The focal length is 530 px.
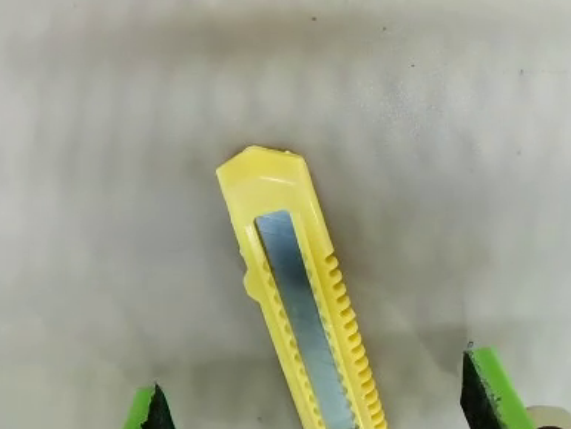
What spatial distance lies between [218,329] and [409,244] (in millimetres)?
64

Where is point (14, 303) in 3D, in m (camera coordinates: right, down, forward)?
(-0.091, 0.030, 0.162)

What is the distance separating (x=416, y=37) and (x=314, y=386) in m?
0.10

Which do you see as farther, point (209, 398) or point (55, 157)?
point (209, 398)

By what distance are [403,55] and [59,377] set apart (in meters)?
0.15

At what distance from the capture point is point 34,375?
170 mm

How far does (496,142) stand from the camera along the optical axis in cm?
14.8

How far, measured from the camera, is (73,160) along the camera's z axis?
0.491 feet

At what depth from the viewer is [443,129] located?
0.15m

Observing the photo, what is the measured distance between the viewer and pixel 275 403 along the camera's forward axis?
6.72 inches

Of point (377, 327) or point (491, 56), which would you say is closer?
point (491, 56)

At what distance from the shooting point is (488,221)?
6.09 inches

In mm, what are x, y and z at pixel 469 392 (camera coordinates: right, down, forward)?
(48, 46, 127)

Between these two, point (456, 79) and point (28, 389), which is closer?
point (456, 79)

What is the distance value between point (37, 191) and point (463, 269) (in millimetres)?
134

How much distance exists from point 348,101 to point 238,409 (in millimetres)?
106

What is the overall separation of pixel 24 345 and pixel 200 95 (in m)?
0.10

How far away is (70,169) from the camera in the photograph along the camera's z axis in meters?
0.15

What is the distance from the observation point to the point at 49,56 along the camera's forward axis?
14.1 centimetres

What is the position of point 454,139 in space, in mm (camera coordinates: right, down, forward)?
(49, -22, 148)

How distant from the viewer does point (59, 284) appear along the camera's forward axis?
16.0cm
